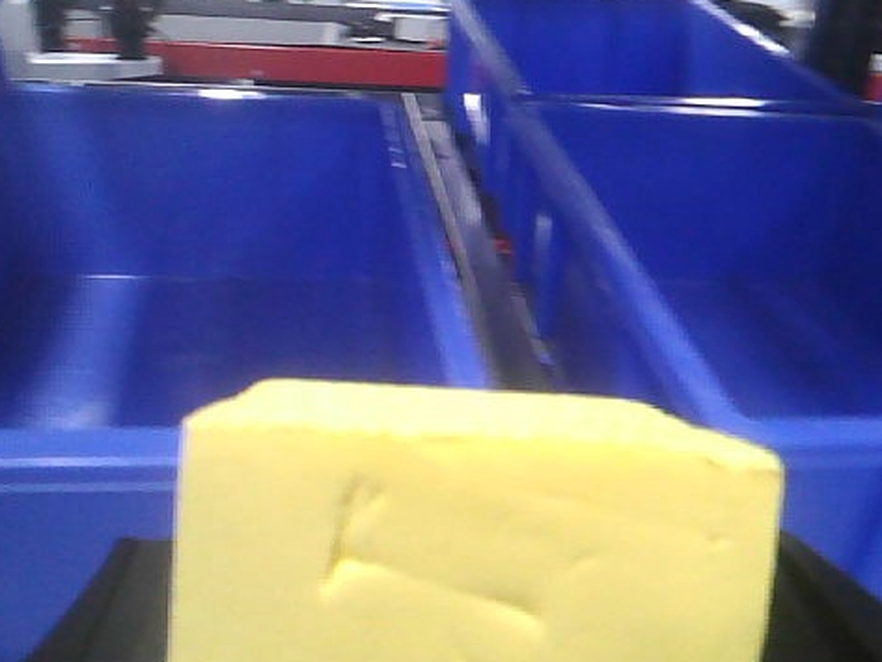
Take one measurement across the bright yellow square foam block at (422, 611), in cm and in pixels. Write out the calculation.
Actual span ≈ 5.3 cm
Endpoints: (171, 598), (767, 630)
Span in pixels = √((767 - 171)² + (630 - 598)²) = 597 px
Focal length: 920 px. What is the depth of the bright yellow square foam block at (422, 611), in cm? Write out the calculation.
Distance = focal length × actual span / span in pixels = 920 × 5.3 / 597 = 8.2 cm
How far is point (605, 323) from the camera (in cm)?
57.8
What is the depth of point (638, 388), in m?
0.517
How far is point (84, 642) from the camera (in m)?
0.090
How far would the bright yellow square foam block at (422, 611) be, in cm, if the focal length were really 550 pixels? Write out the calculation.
Distance = focal length × actual span / span in pixels = 550 × 5.3 / 597 = 4.9 cm
